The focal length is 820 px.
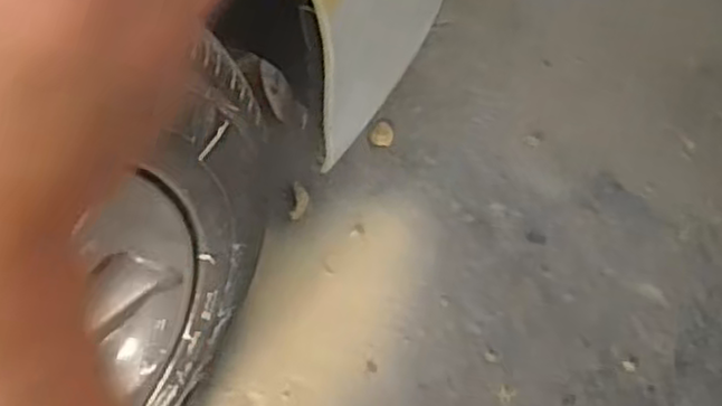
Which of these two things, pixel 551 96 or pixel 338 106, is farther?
pixel 551 96

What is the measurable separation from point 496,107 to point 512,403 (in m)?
0.335

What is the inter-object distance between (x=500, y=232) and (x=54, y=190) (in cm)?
68.9

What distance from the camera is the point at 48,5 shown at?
0.673 feet

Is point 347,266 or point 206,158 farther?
point 347,266

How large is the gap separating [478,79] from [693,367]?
38.4 cm

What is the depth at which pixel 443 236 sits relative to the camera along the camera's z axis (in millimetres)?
871

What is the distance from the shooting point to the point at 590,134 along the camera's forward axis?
91.0 centimetres

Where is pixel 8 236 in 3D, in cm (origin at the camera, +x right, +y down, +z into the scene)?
(-9.5, 0.9, 22.4)

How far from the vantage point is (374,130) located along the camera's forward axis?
0.923 m

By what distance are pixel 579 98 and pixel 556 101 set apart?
2.6 cm

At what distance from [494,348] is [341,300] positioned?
159mm

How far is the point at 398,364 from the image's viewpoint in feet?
2.670

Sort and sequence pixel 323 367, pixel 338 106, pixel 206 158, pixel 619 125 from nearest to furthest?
pixel 206 158 → pixel 338 106 → pixel 323 367 → pixel 619 125

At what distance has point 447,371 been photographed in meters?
0.811

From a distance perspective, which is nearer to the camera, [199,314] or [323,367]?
[199,314]

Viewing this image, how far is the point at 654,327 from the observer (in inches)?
32.05

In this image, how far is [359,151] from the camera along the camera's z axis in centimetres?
91.2

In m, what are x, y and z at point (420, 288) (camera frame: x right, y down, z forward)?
(0.061, 0.086, 0.848)

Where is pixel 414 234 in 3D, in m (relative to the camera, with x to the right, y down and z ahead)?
(0.056, 0.032, 0.873)

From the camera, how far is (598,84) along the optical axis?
36.87 inches

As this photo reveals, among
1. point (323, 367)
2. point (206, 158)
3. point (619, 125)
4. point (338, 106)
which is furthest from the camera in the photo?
point (619, 125)

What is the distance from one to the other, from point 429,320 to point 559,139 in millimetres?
257
